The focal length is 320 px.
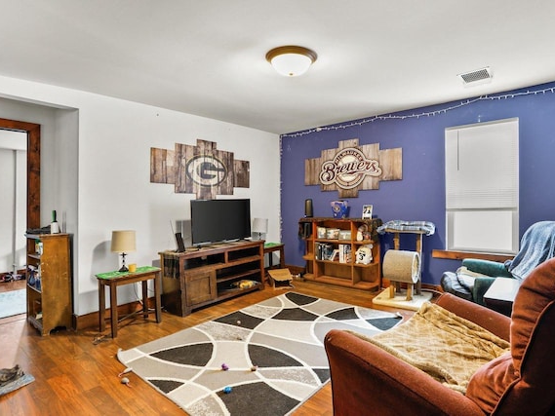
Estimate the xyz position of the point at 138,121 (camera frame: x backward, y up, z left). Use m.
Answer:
(-3.76, 1.01, 1.60)

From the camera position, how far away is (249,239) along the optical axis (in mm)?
4851

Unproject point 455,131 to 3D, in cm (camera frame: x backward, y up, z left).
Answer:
(-390, 95, -220)

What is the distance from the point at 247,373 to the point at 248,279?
2.34 m

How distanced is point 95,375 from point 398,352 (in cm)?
217

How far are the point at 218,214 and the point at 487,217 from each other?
3.29 m

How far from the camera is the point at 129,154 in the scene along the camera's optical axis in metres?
3.67

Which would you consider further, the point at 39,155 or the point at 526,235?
the point at 39,155

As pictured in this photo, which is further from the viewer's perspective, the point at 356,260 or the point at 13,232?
the point at 13,232

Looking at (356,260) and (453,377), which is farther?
(356,260)

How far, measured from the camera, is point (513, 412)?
90 centimetres

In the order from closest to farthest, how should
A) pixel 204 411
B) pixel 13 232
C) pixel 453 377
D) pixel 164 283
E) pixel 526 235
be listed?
pixel 453 377 → pixel 204 411 → pixel 526 235 → pixel 164 283 → pixel 13 232

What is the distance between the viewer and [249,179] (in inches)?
200

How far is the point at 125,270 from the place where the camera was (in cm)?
330

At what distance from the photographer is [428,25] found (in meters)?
2.15

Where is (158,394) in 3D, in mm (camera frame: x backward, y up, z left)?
(-2102, -1210, 771)

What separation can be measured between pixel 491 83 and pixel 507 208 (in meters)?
1.40

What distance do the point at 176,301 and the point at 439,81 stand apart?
3.62 m

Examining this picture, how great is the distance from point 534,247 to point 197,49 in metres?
3.36

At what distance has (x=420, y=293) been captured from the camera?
3978 millimetres

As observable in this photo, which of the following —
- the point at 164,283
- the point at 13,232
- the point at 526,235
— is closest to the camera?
the point at 526,235

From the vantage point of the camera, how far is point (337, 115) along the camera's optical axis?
4.47 m

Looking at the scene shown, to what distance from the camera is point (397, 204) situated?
4373mm
